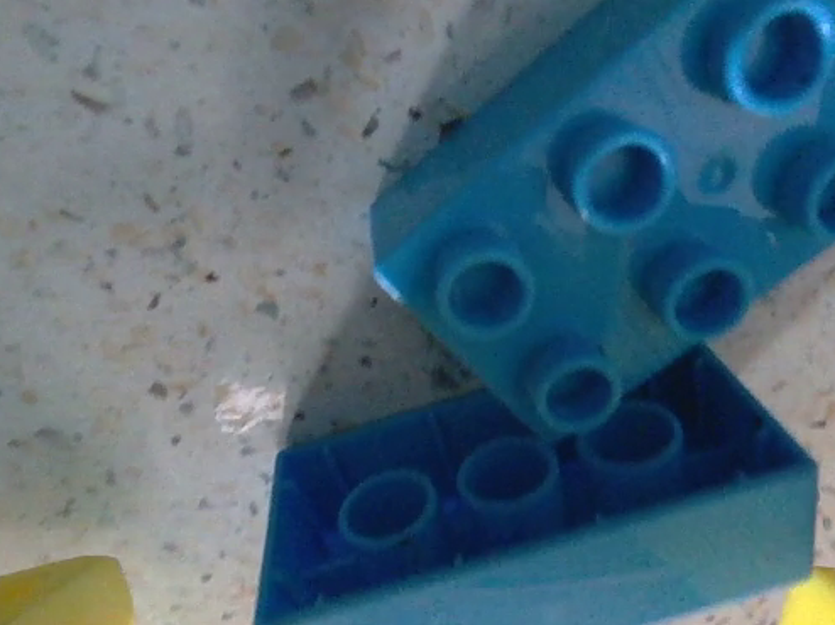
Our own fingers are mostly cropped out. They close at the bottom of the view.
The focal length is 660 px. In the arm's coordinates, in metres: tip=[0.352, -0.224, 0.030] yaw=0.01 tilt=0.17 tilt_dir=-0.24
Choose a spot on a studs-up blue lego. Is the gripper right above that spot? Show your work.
Studs-up blue lego: pixel (665, 206)
Going straight down, the gripper lands at: (453, 598)
Offset right in the image ≈ 0.019 m
Offset up in the image ≈ 0.058 m
Image right, in the arm's axes = (cos(yaw), sin(yaw)) = (cos(0.01), sin(0.01)) = (1.000, 0.010)
Image up, in the arm's axes = (-sin(yaw), cos(yaw)) = (-0.010, 1.000)
Move = offset right · image right + offset up · image up = 0.019 · (1.000, 0.010) + 0.058 · (-0.010, 1.000) = (0.018, 0.058) m
New position = tip + move = (0.352, -0.224) + (0.018, 0.058) = (0.370, -0.166) m
Distance to move = √(0.018² + 0.058²) = 0.061 m
Lined up (within 0.02 m)? 0.061 ≥ 0.02, so no
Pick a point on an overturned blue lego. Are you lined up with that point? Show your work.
Overturned blue lego: pixel (529, 544)
Going straight down, the gripper lands at: (453, 598)
Offset right in the image ≈ 0.006 m
Offset up in the image ≈ 0.022 m
Image right, in the arm's axes = (cos(yaw), sin(yaw)) = (cos(0.01), sin(0.01)) = (1.000, 0.010)
Image up, in the arm's axes = (-sin(yaw), cos(yaw)) = (-0.010, 1.000)
Move = offset right · image right + offset up · image up = 0.006 · (1.000, 0.010) + 0.022 · (-0.010, 1.000) = (0.006, 0.022) m
New position = tip + move = (0.352, -0.224) + (0.006, 0.022) = (0.358, -0.202) m
Distance to move = √(0.006² + 0.022²) = 0.023 m
Lined up (within 0.02 m)? 0.023 ≥ 0.02, so no
